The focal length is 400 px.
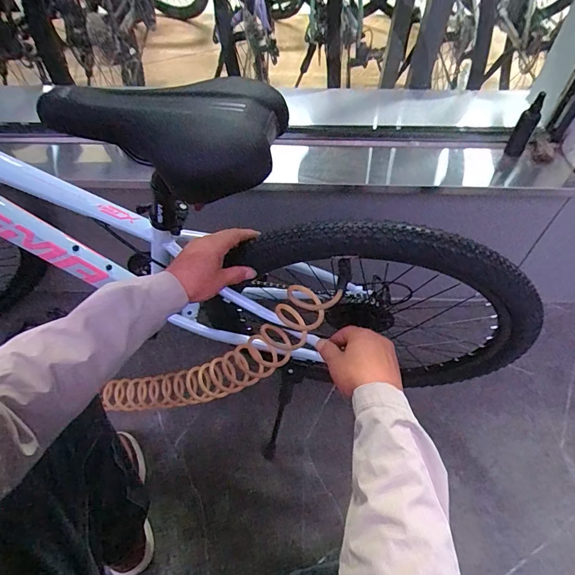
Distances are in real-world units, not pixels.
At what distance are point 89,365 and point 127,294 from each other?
0.301 ft

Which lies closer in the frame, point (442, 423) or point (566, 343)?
point (442, 423)

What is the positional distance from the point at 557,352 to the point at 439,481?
854 mm

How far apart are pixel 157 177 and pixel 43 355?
0.240 m

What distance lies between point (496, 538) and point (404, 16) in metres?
1.409

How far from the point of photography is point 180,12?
2066mm

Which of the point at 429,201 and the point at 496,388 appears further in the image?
the point at 496,388

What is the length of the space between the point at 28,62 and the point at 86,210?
1.062 metres

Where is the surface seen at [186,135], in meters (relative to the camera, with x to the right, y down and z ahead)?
(-0.105, -0.159, 0.412)

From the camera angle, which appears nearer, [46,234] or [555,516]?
[46,234]

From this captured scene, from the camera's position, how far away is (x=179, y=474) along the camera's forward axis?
88.2cm

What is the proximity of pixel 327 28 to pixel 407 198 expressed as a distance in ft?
2.287

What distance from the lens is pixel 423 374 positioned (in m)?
0.882

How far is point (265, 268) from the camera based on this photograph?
605mm

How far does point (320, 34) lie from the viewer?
123.3 centimetres

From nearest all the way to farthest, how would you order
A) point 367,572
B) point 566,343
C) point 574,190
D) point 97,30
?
1. point 367,572
2. point 574,190
3. point 566,343
4. point 97,30

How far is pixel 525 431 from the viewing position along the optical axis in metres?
0.934

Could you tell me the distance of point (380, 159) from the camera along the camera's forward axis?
0.938m

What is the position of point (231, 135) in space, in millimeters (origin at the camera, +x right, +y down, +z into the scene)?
(-57, -156, 403)

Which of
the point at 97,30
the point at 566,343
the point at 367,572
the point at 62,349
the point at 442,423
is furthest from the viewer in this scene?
the point at 97,30

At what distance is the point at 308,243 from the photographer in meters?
0.534

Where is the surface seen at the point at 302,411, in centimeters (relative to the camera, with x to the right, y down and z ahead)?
(3.7, 30.3, 96.8)

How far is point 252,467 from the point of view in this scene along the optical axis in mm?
896
